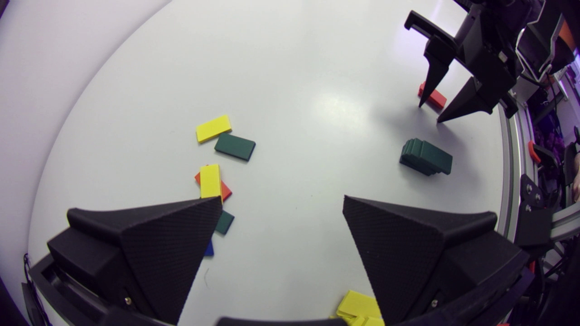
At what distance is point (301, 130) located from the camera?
22.0 cm

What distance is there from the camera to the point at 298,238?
0.18m

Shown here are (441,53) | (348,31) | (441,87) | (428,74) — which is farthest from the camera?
(348,31)

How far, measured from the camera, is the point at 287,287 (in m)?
0.16

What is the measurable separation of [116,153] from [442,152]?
1.375 ft

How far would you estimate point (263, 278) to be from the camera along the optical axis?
16.3 centimetres

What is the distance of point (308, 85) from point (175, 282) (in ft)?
0.78

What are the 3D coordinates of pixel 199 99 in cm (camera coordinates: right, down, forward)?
(-10.9, -6.4, 25.4)

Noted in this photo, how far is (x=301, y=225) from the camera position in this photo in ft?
0.59

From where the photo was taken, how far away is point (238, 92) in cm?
25.0

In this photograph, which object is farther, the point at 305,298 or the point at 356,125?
the point at 356,125

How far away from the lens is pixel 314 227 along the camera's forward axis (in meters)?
0.18

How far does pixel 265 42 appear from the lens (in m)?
0.29

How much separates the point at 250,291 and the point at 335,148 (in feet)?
0.55

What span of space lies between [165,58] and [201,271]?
1.140ft

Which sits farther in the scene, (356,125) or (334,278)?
(356,125)

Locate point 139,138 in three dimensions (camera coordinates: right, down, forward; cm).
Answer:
(-20.0, -1.3, 24.1)

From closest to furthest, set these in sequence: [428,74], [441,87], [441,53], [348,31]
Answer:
[441,53] < [428,74] < [441,87] < [348,31]

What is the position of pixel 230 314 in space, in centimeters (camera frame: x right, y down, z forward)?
(-5.0, 16.3, 14.8)

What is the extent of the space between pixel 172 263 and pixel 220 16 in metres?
0.43

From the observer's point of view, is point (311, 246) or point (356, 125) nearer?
point (311, 246)

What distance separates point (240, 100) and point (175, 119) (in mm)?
92

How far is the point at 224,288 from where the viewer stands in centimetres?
16.0
